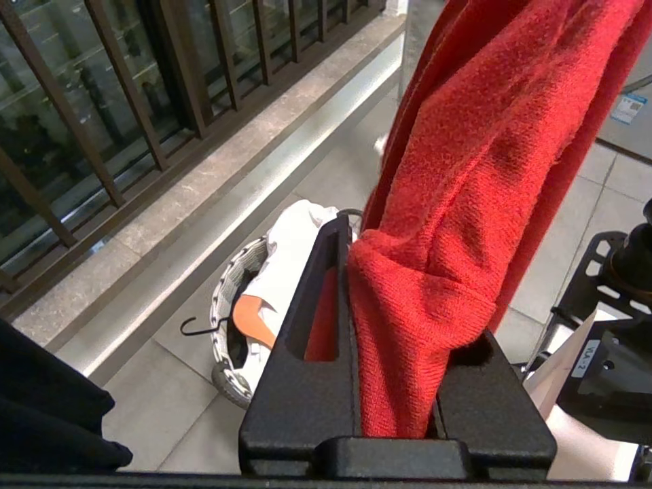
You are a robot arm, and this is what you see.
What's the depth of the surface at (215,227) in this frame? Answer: 116.6 cm
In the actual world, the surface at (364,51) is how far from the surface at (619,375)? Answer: 123.8 cm
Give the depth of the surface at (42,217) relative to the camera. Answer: 79.7 cm
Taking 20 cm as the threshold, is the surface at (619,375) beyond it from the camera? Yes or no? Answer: yes
